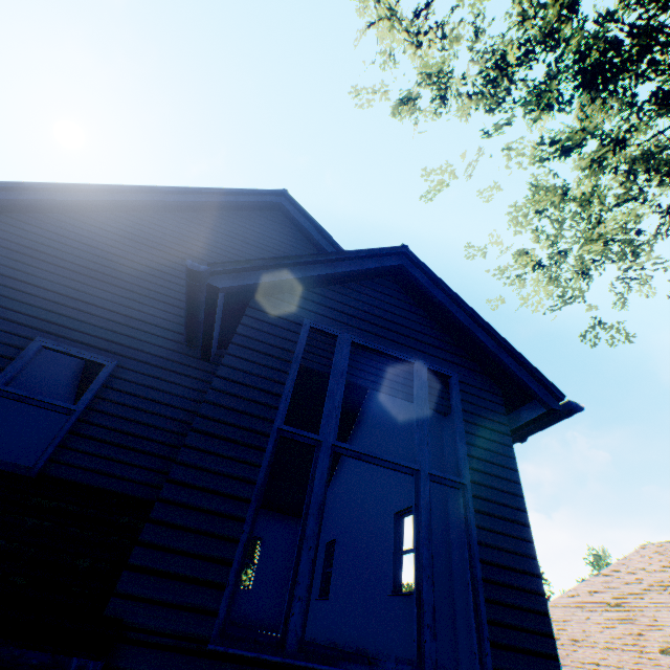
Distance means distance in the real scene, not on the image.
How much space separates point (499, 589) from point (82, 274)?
7.02 metres

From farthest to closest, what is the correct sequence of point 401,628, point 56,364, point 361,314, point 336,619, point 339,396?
point 56,364 → point 336,619 → point 401,628 → point 361,314 → point 339,396

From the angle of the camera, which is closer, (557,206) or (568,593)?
(557,206)

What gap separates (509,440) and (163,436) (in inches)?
186

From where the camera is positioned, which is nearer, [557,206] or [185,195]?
[185,195]

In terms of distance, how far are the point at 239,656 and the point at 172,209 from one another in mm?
7105

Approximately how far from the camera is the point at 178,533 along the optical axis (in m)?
2.85

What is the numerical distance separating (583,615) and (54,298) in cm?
1636

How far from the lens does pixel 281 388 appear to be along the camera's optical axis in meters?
4.02

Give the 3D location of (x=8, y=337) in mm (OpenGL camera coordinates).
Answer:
(-4278, -34, -4395)

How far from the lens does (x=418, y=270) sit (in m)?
5.65

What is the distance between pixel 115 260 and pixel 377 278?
451 centimetres

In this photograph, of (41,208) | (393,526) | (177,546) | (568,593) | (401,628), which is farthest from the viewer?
(568,593)

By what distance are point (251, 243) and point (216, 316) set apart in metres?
3.31

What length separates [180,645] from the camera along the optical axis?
246cm

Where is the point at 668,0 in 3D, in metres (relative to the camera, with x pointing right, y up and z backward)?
(6.22, 6.24, -6.25)

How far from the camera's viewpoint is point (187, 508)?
2.98 meters

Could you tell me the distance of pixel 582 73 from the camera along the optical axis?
22.3ft

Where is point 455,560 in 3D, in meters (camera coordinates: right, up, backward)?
(1.72, -3.20, -4.75)

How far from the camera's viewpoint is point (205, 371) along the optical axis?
16.6ft

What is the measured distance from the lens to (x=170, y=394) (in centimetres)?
467

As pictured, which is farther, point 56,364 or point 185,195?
point 56,364

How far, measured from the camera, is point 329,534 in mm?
11547
